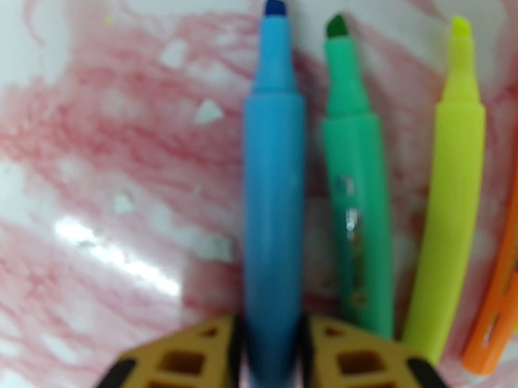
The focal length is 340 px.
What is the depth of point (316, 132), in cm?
8.9
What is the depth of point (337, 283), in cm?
9.3
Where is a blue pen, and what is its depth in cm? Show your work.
Position in the image: (274, 205)
Edges: (243, 204), (303, 204)
Size in pixels = 303 − 243 = 60 px
Physical size ≈ 1.4 cm
Depth = focal length × physical size / size in pixels = 340 × 1.4 / 60 = 7.9 cm
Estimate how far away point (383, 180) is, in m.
0.081
